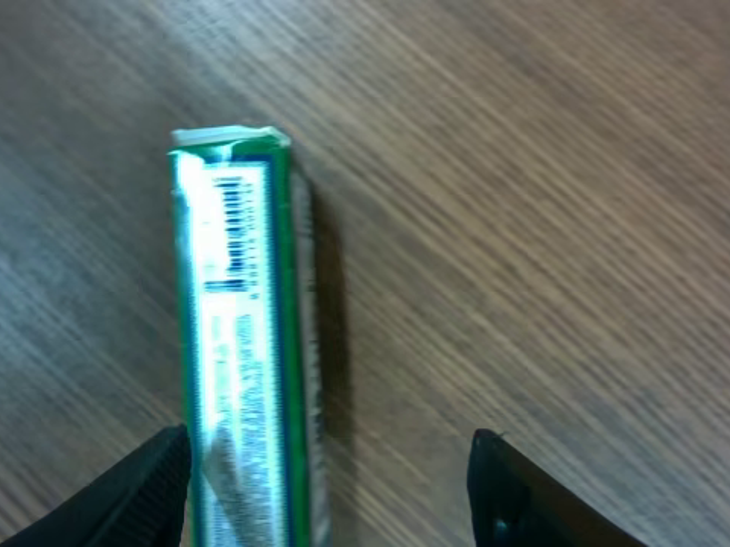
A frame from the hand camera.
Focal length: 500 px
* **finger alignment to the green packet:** 2 cm to the left; 4 cm up
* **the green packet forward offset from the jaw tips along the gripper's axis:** 2 cm
